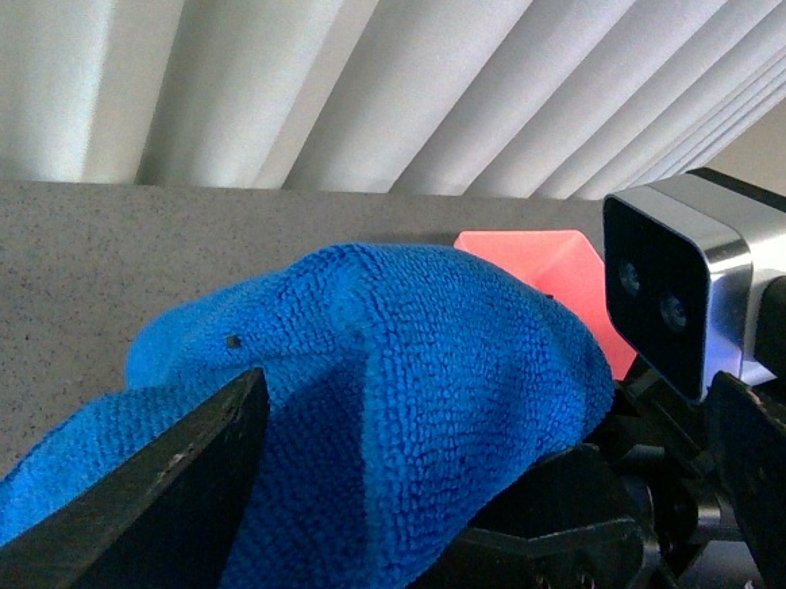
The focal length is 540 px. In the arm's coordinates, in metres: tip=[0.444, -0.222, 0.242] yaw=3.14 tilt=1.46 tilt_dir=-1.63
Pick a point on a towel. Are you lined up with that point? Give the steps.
Towel: at (427, 376)
Where the gripper would land if lowered straight down: (469, 403)
Error right in the image ~ -0.010 m
Error up in the image ~ 0.002 m
Image right, in the arm's axes = (cos(yaw), sin(yaw)) = (cos(3.14), sin(3.14)) = (-1.000, 0.002)
Image up, in the arm's axes = (-sin(yaw), cos(yaw)) = (-0.002, -1.000)
Move = error right * image right + error up * image up = -0.010 * (-1.000, 0.002) + 0.002 * (-0.002, -1.000) = (0.010, -0.002) m
New position = tip + move = (0.444, -0.222) + (0.010, -0.002) = (0.454, -0.224) m
Length of the move = sqrt(0.010**2 + (-0.002)**2) = 0.010 m
Lined up (within 0.02 m)? 0.010 < 0.02, so yes
